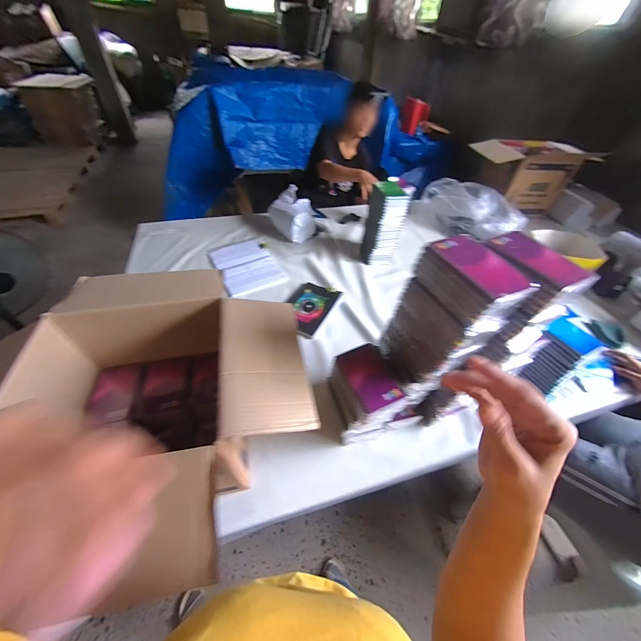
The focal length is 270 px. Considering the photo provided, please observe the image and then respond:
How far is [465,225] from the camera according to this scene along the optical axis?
135.9 cm

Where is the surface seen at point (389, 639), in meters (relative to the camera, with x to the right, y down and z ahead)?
(0.052, 0.240, 0.203)

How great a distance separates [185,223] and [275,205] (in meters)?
0.510

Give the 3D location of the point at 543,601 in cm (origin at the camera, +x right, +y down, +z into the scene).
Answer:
(95.5, 120.2, 115.5)

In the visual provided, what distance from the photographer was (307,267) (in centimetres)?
111.4

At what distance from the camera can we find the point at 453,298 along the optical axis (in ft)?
1.213

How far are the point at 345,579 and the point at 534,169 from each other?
2167 mm

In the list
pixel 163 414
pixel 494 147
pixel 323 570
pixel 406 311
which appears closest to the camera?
pixel 406 311

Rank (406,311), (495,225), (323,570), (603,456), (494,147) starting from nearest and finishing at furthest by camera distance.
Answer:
(406,311)
(603,456)
(323,570)
(495,225)
(494,147)

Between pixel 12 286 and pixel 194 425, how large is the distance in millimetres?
1535

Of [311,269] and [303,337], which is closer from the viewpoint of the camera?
[303,337]

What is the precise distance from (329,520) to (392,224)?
54.91 inches

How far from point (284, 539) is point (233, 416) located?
4.120ft

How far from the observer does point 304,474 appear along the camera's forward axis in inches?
23.79

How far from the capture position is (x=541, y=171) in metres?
1.445

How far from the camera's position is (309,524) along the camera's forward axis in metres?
1.304

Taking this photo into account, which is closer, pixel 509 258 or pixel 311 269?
pixel 509 258

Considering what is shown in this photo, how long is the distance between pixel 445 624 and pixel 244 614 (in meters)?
0.219

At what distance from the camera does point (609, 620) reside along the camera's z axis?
1.202 m

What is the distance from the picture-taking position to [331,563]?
1.181 meters

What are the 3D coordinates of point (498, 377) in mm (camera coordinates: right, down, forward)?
(138, 44, 210)

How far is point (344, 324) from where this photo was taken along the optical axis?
35.80 inches

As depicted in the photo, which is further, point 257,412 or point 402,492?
point 402,492
